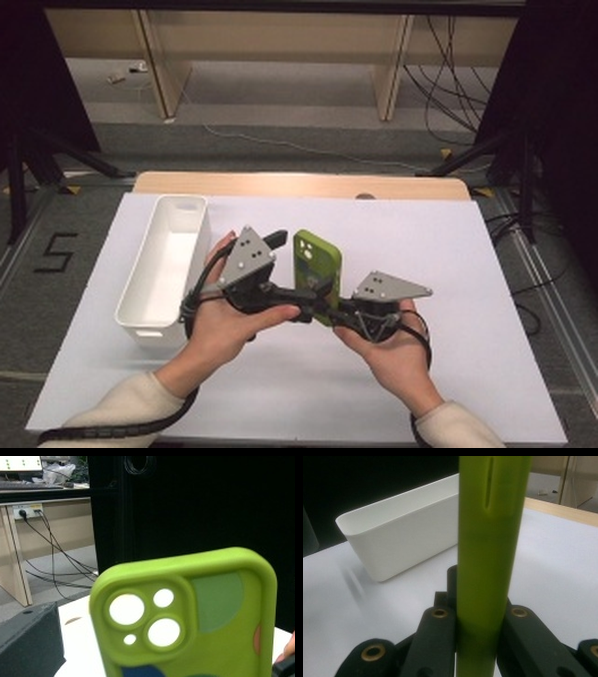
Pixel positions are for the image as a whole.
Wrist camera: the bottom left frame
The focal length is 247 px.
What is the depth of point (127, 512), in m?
1.392
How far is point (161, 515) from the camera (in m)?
1.306
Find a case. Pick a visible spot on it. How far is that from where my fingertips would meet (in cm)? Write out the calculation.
Where the fingertips would meet: at (182, 608), depth: about 11.4 cm
Case: at (188, 643), depth: about 9.6 cm
Forward = object depth - fingertip depth = 9.6 - 11.4 = -1.8 cm
Right of the fingertips: about 0.1 cm
Down from the fingertips: about 1.2 cm
Straight-line distance = sqrt(forward^2 + right^2 + down^2) = sqrt((-1.8)^2 + 0.1^2 + 1.2^2) = 2.2 cm
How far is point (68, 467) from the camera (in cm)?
179.0
